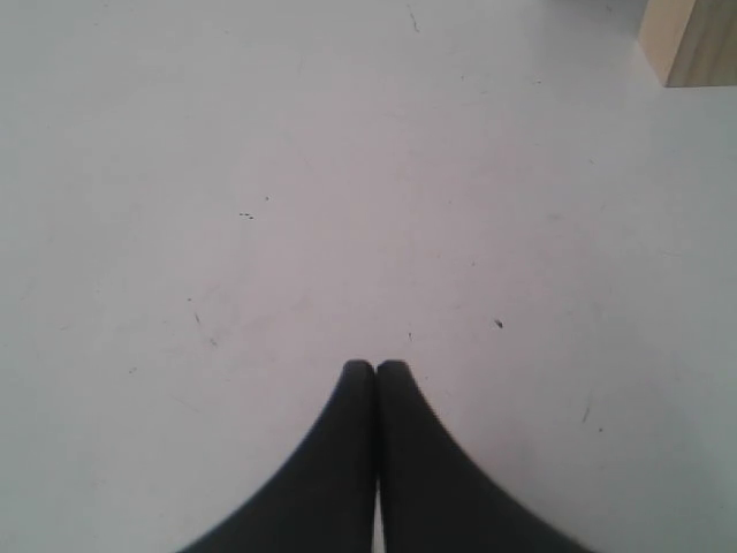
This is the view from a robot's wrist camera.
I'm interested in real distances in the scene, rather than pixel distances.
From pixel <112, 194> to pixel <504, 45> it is 29 centimeters.
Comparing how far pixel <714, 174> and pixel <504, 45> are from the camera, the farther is pixel <504, 45>.
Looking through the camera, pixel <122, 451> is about 22 centimeters away.
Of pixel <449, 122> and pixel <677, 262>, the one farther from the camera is pixel <449, 122>.
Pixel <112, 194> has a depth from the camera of 32 centimeters.
